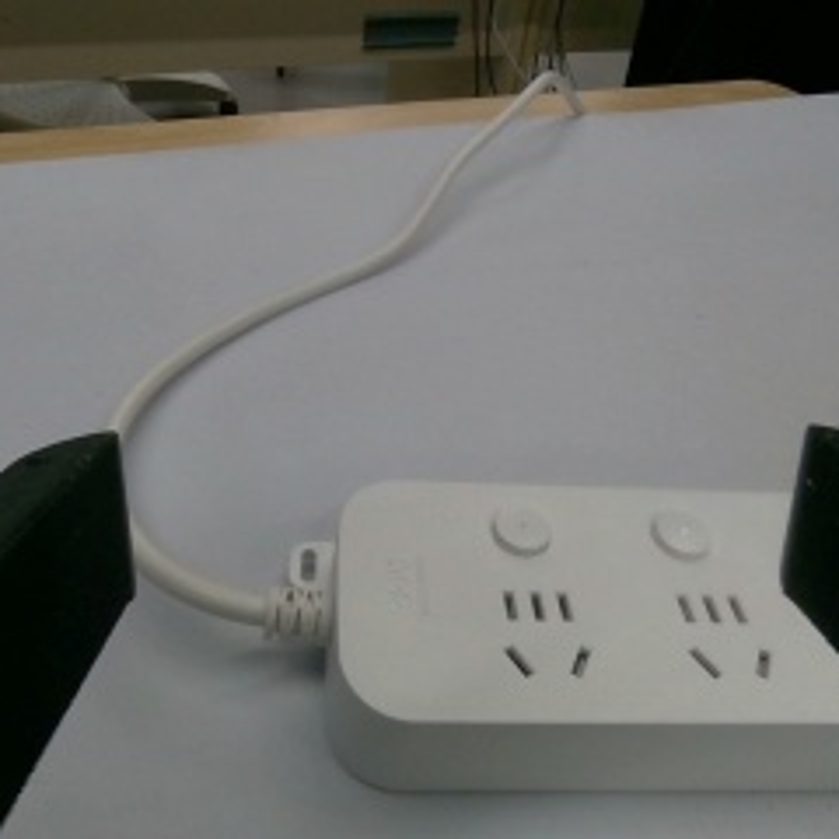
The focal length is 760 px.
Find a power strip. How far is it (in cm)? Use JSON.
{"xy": [578, 648], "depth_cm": 16.6}
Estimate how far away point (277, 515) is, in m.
0.228
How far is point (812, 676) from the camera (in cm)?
16.6
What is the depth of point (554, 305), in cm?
33.2
